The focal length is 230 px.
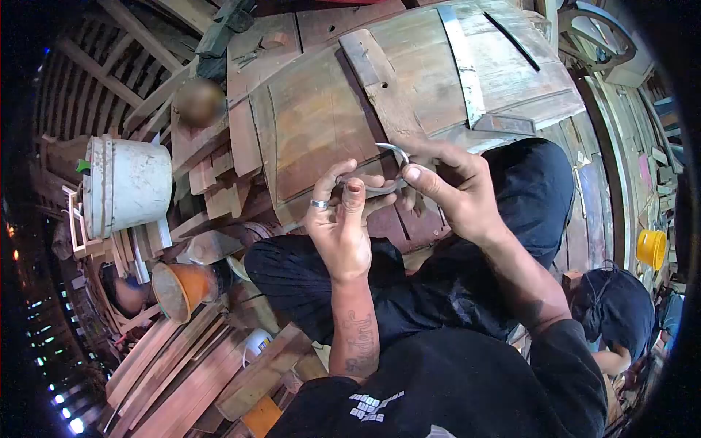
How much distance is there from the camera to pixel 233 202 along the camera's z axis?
0.597 metres

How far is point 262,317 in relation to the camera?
4.229 ft

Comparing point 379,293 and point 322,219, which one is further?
point 379,293

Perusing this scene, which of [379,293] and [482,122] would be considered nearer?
[482,122]

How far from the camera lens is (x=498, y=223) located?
0.676 feet

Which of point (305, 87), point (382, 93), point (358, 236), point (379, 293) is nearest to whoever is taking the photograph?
point (358, 236)

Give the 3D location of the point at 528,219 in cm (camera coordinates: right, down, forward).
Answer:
(26.3, -0.7, 24.9)

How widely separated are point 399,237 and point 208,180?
78.8cm

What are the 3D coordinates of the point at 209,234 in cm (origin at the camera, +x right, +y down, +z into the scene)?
(-48.4, 3.8, 68.2)

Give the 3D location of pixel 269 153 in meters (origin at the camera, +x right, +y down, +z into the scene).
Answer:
(-0.131, -0.118, 0.349)

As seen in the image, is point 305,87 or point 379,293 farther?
point 379,293

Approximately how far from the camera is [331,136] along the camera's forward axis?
30.7cm

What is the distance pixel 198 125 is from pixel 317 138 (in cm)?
50.3

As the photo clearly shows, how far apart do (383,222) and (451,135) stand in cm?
74.4

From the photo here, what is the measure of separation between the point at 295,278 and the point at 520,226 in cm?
43.4

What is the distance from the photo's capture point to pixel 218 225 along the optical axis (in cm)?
82.0

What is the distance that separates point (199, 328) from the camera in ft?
3.903

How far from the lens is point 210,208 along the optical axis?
620 millimetres

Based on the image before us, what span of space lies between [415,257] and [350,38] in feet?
1.460

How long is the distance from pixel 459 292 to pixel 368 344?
0.161 m

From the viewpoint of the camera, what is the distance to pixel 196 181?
556 mm

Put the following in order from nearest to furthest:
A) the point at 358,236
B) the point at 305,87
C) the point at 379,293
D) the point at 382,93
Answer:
the point at 358,236 → the point at 382,93 → the point at 305,87 → the point at 379,293

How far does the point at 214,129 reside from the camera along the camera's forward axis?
44.4 centimetres
